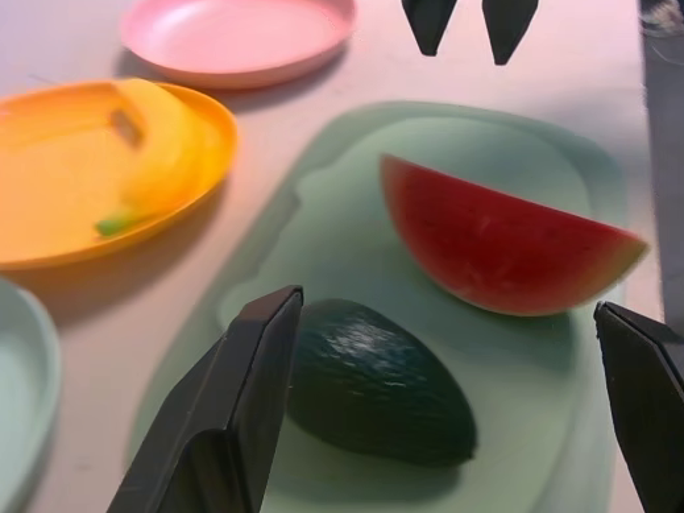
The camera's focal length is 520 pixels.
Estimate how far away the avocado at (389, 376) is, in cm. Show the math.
Real span ≈ 4.8 cm
Endpoints: (373, 457), (399, 328)
Apparent span = √((399 - 373)² + (457 - 328)²) = 132 px
Depth = focal length · real span / apparent span = 520 · 4.8 / 132 = 18.9 cm
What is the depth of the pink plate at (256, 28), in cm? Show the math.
Real span ≈ 19.1 cm
Endpoints: (121, 28), (352, 28)
Apparent span = 352 - 121 = 231 px
Depth = focal length · real span / apparent span = 520 · 19.1 / 231 = 43.0 cm
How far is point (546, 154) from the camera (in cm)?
34.9
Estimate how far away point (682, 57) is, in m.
2.076
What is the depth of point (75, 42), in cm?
46.6
